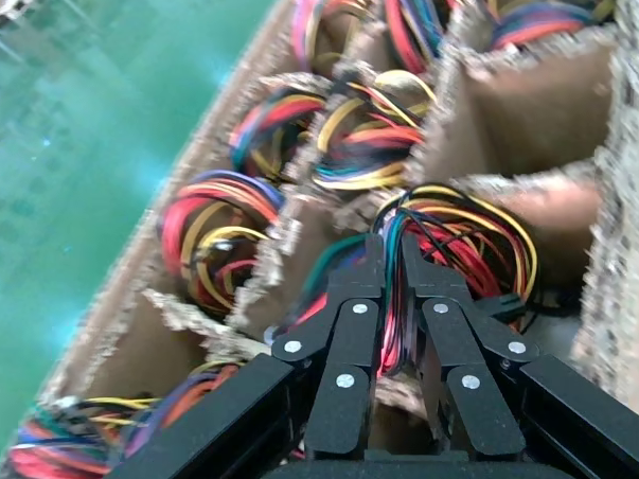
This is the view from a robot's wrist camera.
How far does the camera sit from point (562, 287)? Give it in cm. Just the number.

25.9

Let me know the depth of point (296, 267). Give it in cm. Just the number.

26.1

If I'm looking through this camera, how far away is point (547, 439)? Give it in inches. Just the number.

3.6

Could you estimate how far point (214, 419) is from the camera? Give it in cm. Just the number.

8.7

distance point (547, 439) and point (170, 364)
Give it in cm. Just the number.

25.6

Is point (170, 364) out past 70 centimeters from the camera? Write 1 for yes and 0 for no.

0

